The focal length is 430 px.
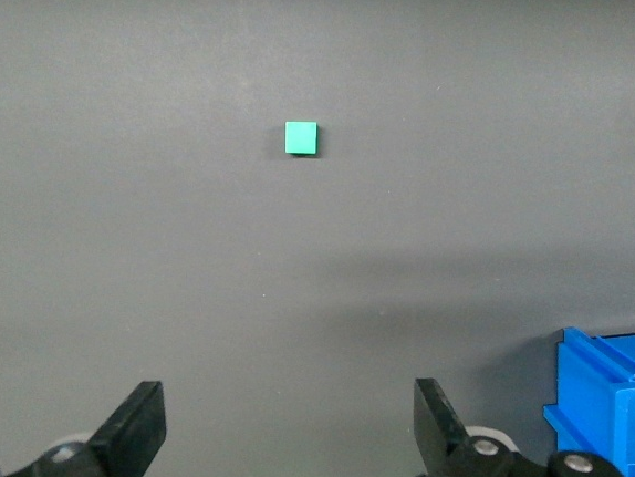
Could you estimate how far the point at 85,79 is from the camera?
20.19 inches

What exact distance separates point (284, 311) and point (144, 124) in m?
0.29

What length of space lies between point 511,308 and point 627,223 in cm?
18.1

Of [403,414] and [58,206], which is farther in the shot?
[403,414]

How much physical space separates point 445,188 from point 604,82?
0.23 metres

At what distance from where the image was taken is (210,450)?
60.3 cm

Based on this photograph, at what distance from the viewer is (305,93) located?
1.693 feet

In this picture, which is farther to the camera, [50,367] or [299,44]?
[50,367]

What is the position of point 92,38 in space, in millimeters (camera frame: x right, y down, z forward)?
(-265, -236, 504)

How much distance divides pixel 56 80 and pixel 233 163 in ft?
0.76

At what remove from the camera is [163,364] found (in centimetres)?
57.9

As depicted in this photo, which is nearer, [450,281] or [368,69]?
[368,69]

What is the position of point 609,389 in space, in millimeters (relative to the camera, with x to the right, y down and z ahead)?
(316, 163, 458)

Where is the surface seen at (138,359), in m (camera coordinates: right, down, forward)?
(-0.243, 0.164, 0.578)

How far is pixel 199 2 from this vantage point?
0.50 m

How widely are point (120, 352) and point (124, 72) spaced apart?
1.184ft

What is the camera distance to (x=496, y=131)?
0.53 m

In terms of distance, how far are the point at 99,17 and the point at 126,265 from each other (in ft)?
0.98

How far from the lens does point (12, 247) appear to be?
1.808 ft

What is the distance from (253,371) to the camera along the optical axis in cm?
58.0

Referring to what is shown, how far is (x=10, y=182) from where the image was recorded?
1.757ft
